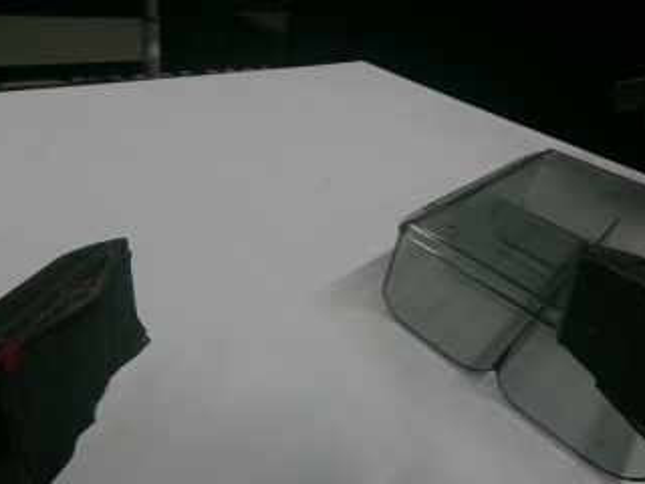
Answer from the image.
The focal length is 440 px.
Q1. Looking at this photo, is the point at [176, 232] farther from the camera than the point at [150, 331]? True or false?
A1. True

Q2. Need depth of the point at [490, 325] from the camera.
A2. 17.7 cm

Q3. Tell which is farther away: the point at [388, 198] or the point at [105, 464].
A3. The point at [388, 198]

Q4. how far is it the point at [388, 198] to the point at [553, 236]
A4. 11.5 cm

